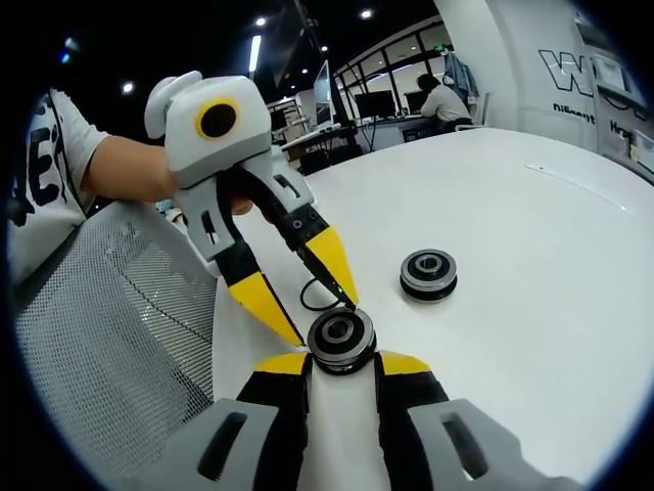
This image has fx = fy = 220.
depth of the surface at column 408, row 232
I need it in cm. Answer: It's about 21.8 centimetres away.
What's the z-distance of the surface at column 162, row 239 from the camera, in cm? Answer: About 22.5 centimetres.
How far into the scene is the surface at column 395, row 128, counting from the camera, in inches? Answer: 66.7 inches or so.
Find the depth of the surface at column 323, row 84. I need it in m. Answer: Estimated at 0.610 metres.
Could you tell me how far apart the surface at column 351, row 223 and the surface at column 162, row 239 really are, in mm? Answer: About 258 millimetres, straight-line.
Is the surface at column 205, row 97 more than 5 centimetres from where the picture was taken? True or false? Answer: true
